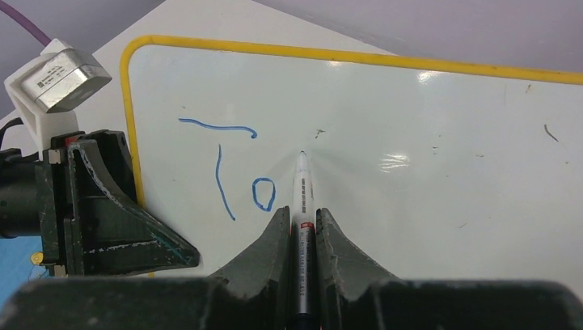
For point 541,180 and point 88,160, which is farther from the camera?
Answer: Point 88,160 is further.
For this image, determine the depth of point 83,143.
Answer: 23.5 centimeters from the camera.
What's the z-distance of point 374,158 from the camera?
Answer: Close to 21.9 centimeters.
Point 527,160 to point 541,180, how far?
Answer: They're about 1.6 centimeters apart.
Is point 527,160 located more distant from the camera compared to point 202,189?
Answer: No.
